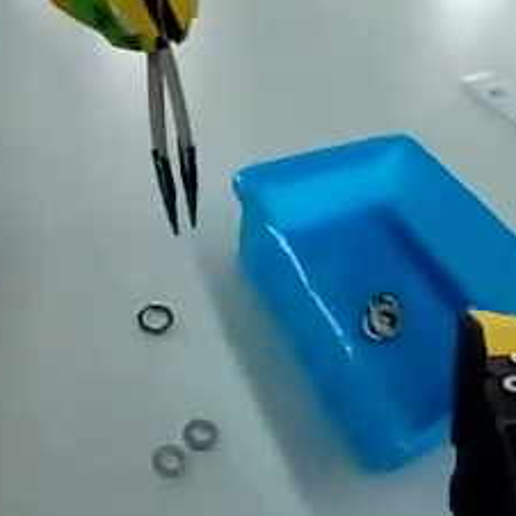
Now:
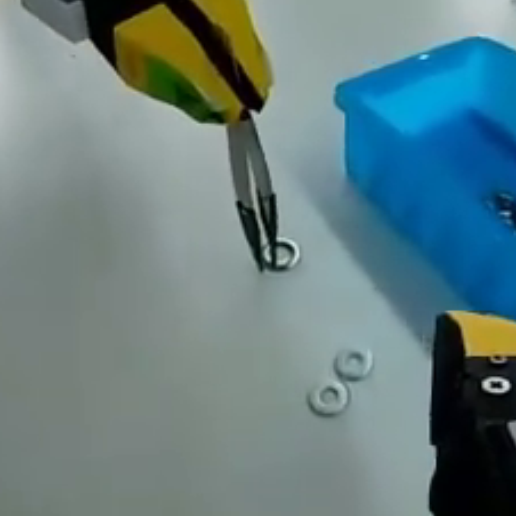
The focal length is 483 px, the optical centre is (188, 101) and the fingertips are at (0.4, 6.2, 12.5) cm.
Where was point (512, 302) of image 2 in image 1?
[358, 412]
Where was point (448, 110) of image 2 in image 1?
[354, 205]
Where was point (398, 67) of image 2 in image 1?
[307, 158]
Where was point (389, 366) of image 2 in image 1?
[234, 442]
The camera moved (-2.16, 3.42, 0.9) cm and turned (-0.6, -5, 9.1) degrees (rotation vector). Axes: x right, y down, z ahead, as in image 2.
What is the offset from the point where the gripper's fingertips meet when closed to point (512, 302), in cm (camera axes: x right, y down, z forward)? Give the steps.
In image 1: (358, 412)
Lens distortion: too large to triangulate
Depth ≈ 14.0 cm
Right of the camera ≈ 12.2 cm
Down from the camera ≈ 7.6 cm
From the fingertips = (right, down, depth) − fingertips = (12.2, 7.6, 14.0) − (0.4, 6.2, 12.5) = (11.8, 1.4, 1.5) cm
Would the fingertips close on that exact spot? no
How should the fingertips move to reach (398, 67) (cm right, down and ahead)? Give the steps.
In image 1: (307, 158)
Lens distortion: noticeable, but triangulation still works here
With the camera's turn undone = (307, 158) rotated by (0.6, 5, -9.1) degrees = (360, 131)
Shift in y = 131 − 67 = 64 px
Pixels from centre = 131 − 101 = 30 px
Depth = (focal length × move down − pixels from centre × move ahead) / shift = (483 × 3.42 − 30 × 0.9) / 64 = (1651.86 − 27) / 64 = 1624.86 / 64 = 25.4 cm
Right of the camera ≈ 11.8 cm
Down from the camera ≈ -1.9 cm
From the fingertips = (right, down, depth) − fingertips = (11.8, -1.9, 25.4) − (0.4, 6.2, 12.5) = (11.4, -8.1, 12.9) cm
Would the fingertips close on that exact spot? no
